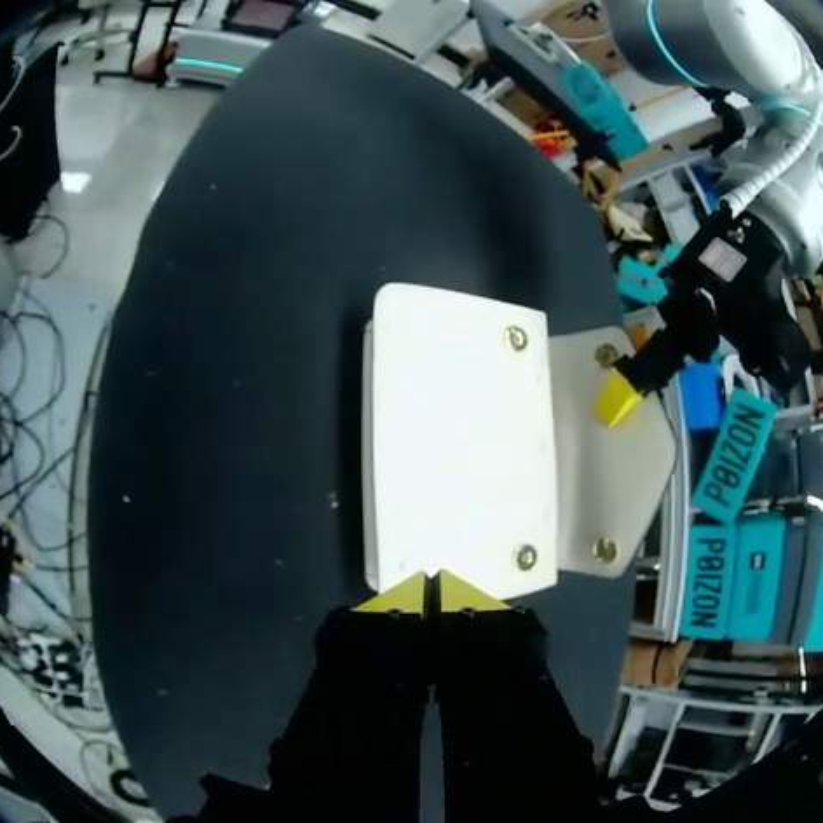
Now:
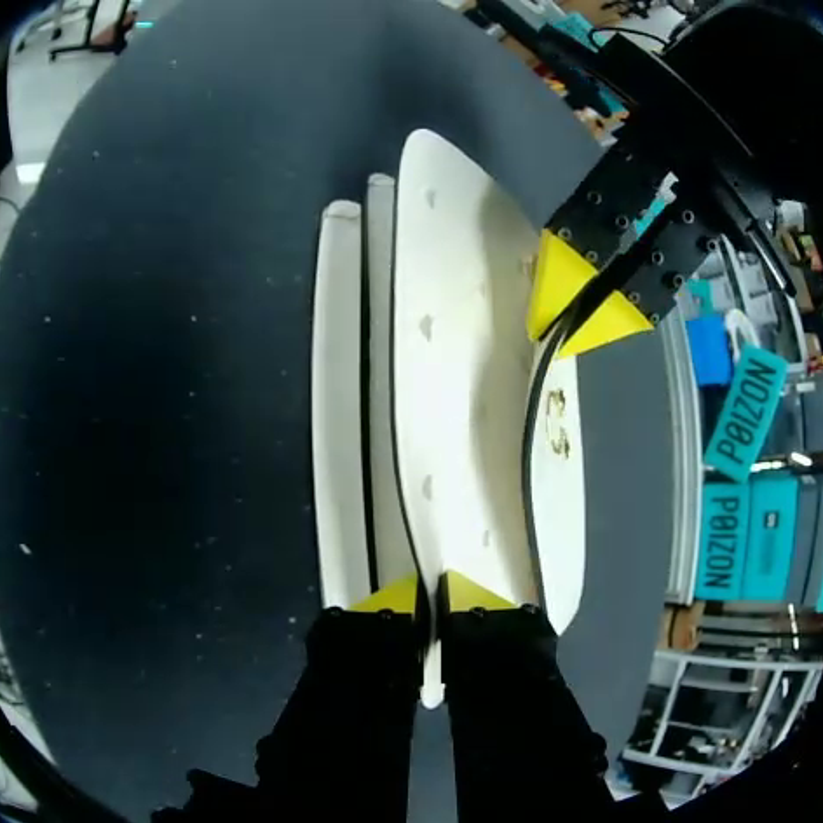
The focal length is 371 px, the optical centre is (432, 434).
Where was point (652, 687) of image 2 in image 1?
[649, 729]
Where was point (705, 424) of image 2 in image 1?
[694, 468]
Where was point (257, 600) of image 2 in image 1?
[259, 545]
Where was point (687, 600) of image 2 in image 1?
[672, 638]
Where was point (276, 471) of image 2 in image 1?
[279, 472]
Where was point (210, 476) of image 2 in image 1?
[242, 471]
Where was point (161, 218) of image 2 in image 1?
[217, 318]
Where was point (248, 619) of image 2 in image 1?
[252, 556]
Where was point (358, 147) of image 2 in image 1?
[344, 258]
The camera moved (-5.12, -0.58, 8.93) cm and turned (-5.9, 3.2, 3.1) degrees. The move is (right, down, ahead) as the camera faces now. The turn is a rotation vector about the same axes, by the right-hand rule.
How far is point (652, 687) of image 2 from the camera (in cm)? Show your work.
Match in image 1: (649, 729)
Lens distortion: too large to triangulate
Estimated depth: about 224.6 cm
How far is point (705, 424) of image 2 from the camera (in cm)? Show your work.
Match in image 1: (694, 468)
Lens distortion: too large to triangulate
Estimated depth: about 84.3 cm
